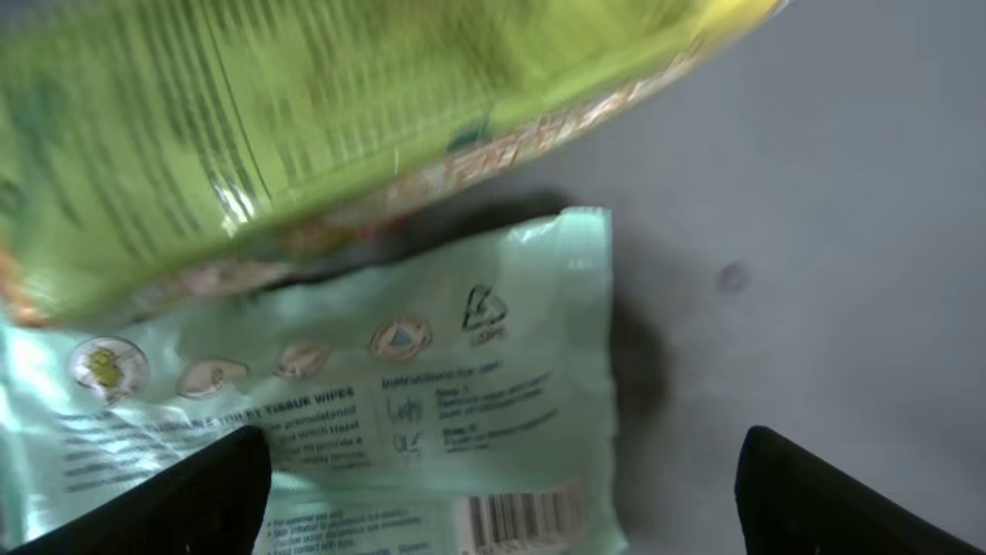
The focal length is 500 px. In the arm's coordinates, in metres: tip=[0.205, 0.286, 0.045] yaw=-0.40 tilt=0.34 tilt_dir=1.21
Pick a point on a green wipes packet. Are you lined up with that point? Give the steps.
Green wipes packet: at (416, 370)
Going straight down, the gripper lands at: (491, 431)
Offset right in the image: about -0.016 m
Offset up in the image: about 0.014 m
Image right, in the arm's axes = (cos(yaw), sin(yaw)) = (cos(-0.40), sin(-0.40)) = (0.921, -0.389)
Image up, in the arm's axes = (-sin(yaw), cos(yaw)) = (0.389, 0.921)
Move = offset right * image right + offset up * image up = -0.016 * (0.921, -0.389) + 0.014 * (0.389, 0.921) = (-0.009, 0.019) m
New position = tip + move = (0.205, 0.286) + (-0.009, 0.019) = (0.196, 0.305) m
Distance to move = sqrt((-0.009)^2 + 0.019^2) = 0.021 m
Lined up (within 0.02 m)? 0.021 >= 0.02, so no
